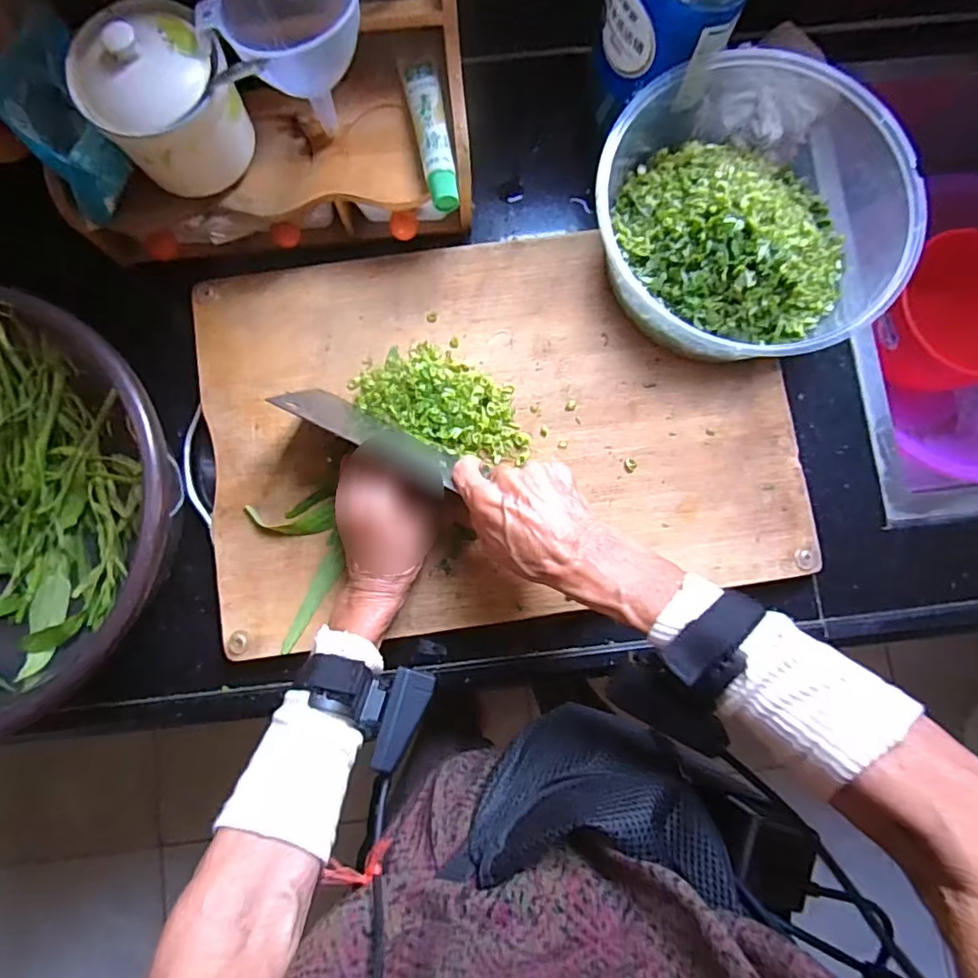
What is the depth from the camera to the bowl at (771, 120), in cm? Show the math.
Edges: (595, 203), (928, 203)
True span across the view ≈ 27.3 cm
Span in the image = 928 - 595 = 333 px
Focal length ≈ 570 px
Depth = focal length · true span / span in the image = 570 · 27.3 / 333 = 46.7 cm
